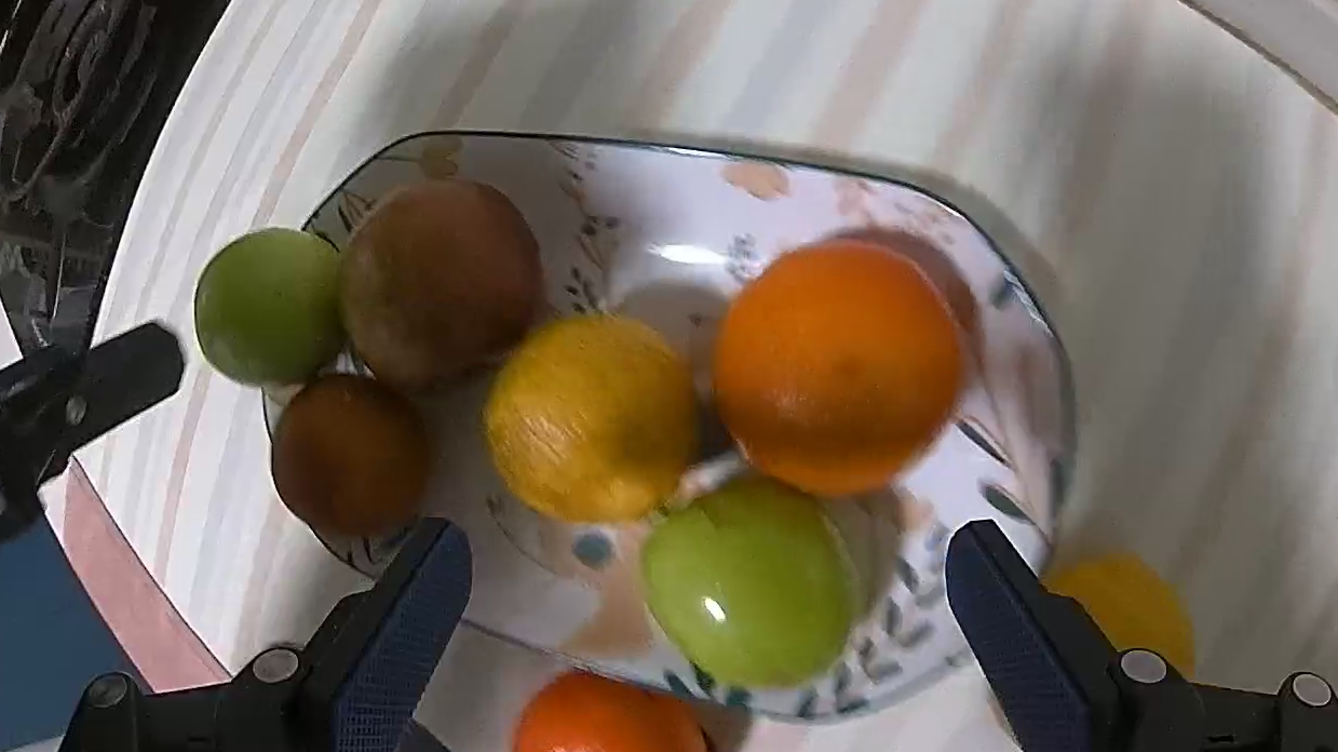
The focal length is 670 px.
- If a waterline drawn on the image rose steadily from its bottom edge, which of the yellow fruit at <1133, 612> or the lemon would it reach last?
= the lemon
- An arm moving in from the image's left side grabs the first object it reaches horizontally. Which is it, the yellow fruit at <1133, 612> or the green apple?
= the green apple
- If a divider were set up midway between the green apple and the yellow fruit at <1133, 612>, which compartment would the yellow fruit at <1133, 612> end up in, from the camera's view: right or left?
= right
- Pulling a blind down over this picture from the top, which disappears first: the lemon or the yellow fruit at <1133, 612>?
= the lemon
